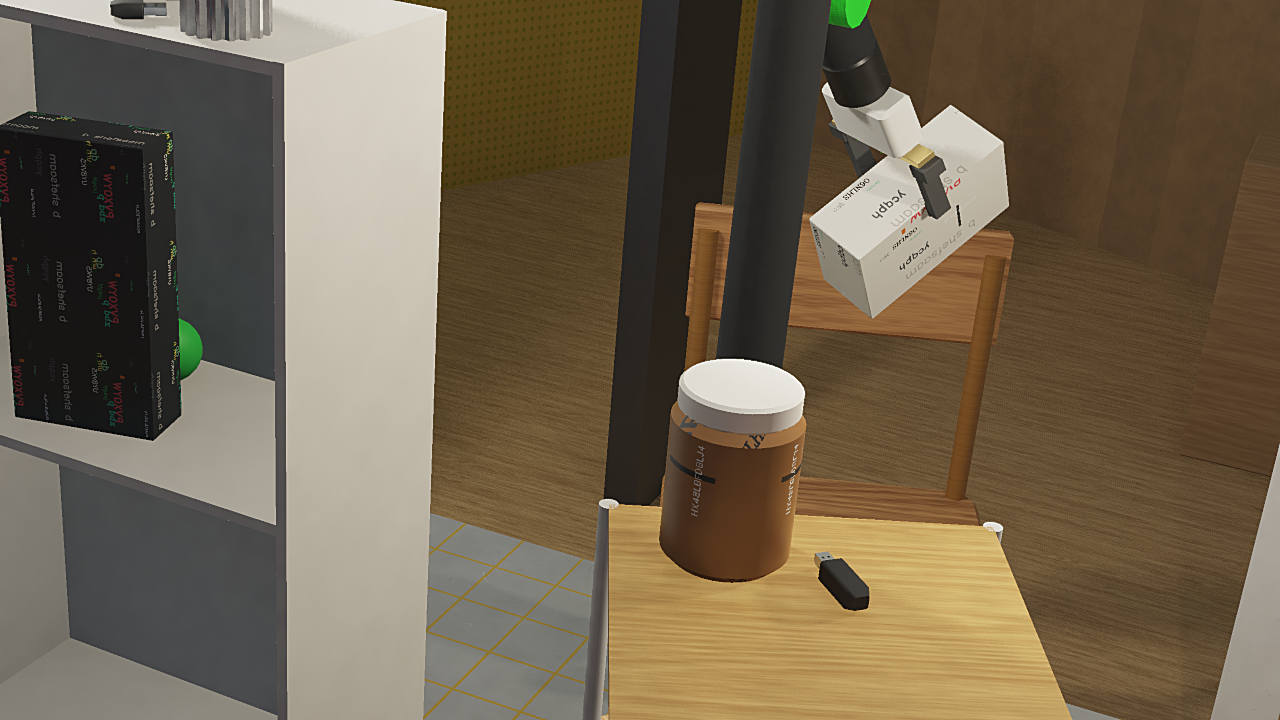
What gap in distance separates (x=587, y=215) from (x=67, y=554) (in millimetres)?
3561

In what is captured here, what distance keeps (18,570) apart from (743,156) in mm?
600

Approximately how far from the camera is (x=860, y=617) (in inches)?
35.79

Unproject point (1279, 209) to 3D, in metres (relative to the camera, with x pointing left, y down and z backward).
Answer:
(-1.259, -0.296, -3.448)

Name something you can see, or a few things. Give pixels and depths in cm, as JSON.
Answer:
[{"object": "box", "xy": [91, 273], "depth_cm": 103.4}]

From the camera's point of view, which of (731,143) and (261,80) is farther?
(731,143)

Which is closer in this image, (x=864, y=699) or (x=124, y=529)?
(x=864, y=699)

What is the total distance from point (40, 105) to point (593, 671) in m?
0.53

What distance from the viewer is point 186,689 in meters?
1.29

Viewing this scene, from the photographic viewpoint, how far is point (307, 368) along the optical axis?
0.97 metres

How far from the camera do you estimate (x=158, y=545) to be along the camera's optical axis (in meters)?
1.26

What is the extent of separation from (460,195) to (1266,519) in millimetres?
2947

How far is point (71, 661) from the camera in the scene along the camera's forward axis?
1.31 metres

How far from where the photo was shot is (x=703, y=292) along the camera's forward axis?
7.678 feet

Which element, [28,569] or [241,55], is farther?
[28,569]

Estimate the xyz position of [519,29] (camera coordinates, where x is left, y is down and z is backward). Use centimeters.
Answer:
(33.7, -92.3, -489.4)

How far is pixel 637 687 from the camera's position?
32.90 inches

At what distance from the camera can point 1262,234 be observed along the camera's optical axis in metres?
3.48
